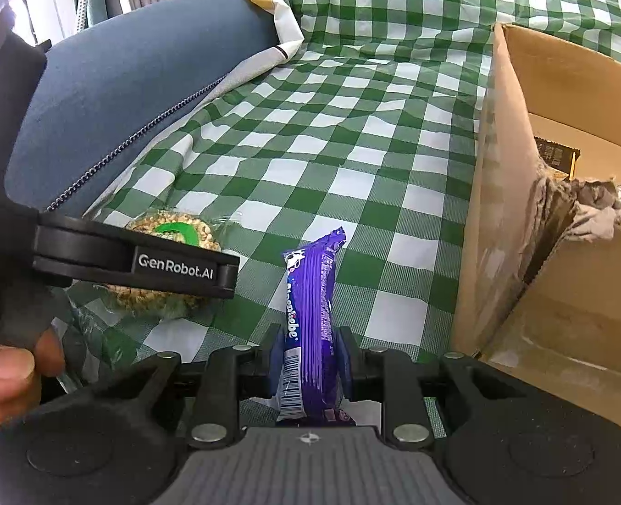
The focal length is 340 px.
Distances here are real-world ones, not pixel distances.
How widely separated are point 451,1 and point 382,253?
47.0 centimetres

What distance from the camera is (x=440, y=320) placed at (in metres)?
0.189

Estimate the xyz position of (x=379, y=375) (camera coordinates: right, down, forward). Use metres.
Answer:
(0.019, 0.034, 0.089)

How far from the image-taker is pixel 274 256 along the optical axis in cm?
23.4

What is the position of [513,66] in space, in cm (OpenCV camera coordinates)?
(22.6, -20.8, 29.2)

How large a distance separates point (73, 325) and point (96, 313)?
0.91 inches

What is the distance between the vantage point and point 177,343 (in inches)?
7.54

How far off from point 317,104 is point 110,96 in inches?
9.65

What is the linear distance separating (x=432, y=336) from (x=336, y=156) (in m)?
0.197

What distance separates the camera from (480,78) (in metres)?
0.416

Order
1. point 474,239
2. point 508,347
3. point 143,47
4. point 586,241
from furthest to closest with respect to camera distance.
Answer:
point 143,47 → point 474,239 → point 508,347 → point 586,241

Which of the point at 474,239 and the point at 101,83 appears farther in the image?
the point at 101,83

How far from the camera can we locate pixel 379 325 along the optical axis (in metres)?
0.192

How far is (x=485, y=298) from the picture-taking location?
0.404 ft

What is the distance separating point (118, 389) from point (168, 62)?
388mm

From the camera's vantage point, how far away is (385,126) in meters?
0.352

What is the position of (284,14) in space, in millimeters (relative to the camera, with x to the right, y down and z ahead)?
(-40, -360, 427)

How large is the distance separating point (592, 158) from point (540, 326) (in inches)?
11.69

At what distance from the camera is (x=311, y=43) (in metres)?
0.549

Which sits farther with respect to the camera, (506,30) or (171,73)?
(171,73)

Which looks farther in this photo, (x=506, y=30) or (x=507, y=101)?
(x=506, y=30)

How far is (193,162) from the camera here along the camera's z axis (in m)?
0.326

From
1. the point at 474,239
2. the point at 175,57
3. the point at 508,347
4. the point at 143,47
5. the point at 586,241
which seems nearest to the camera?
the point at 586,241
